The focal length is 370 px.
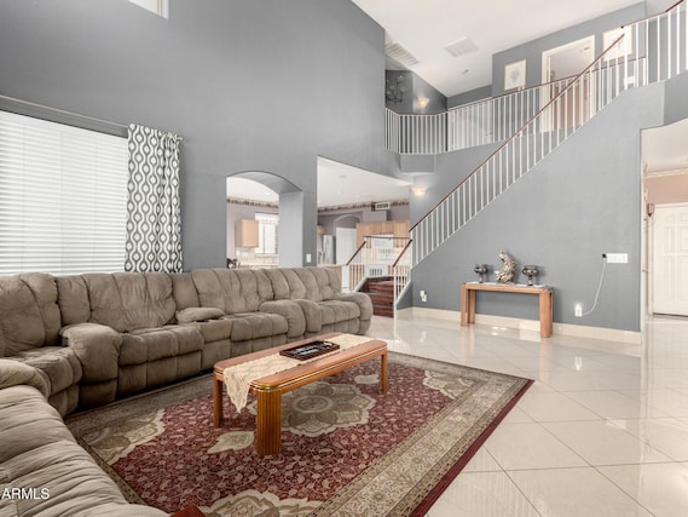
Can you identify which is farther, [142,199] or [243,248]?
[243,248]

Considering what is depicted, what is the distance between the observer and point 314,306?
4.63 meters

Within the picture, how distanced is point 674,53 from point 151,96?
8.27 meters

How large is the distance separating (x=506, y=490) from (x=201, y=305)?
3.38 metres

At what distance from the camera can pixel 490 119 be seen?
8.67 metres

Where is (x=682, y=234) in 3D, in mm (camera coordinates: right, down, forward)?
(6538, -467, 7097)

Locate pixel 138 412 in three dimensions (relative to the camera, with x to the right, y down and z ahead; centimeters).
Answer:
(-150, 112, 275)

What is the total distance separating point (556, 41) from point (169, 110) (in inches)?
298

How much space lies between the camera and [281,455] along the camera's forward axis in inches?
84.5

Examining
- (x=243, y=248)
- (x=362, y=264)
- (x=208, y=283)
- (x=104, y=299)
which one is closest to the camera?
(x=104, y=299)

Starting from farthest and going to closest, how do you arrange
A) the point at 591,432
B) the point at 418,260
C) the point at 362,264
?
the point at 362,264 > the point at 418,260 > the point at 591,432

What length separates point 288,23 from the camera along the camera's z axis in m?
5.59

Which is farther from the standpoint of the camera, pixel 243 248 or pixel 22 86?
pixel 243 248

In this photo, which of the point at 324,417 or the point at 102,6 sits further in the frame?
the point at 102,6

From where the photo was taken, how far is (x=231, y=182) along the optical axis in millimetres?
8666

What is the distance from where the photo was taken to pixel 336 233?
14.0m

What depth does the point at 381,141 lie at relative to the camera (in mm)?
7452

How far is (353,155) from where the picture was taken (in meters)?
6.76

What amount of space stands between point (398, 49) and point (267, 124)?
4.59 meters

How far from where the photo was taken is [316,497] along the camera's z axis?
70.2 inches

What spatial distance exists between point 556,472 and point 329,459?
1.23 meters

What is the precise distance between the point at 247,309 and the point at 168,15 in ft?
11.4

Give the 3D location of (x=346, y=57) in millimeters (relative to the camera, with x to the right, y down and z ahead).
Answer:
(46, -3554, 6617)
